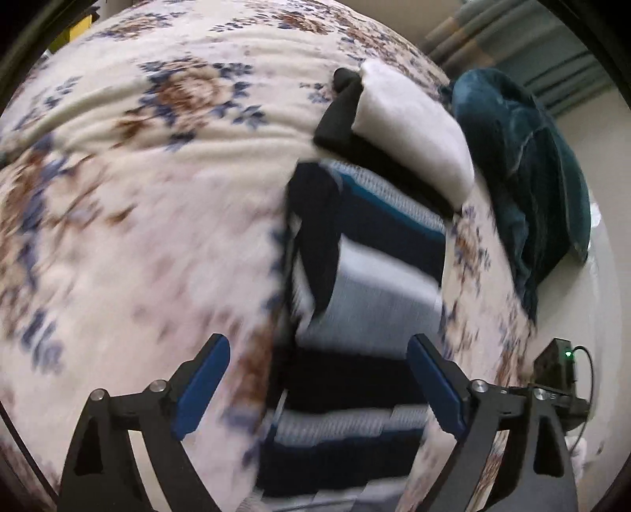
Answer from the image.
**Tell me which of point 156,259 and point 376,169 sits nearer to the lens.**
point 156,259

**Please determine how far apart point 343,238 and point 479,125 are.**
roughly 23.3 inches

**Give the depth of point 432,449 relative to the camera.**
roughly 10.7 inches

**Guess how far point 247,118 is from the lens.**
roughly 10.6 inches

**If I'm looking through this camera, how far away is point 343,238?**
roughly 9.1 inches

**Which of these two is further from the camera: point 479,125, point 322,80?**
point 479,125

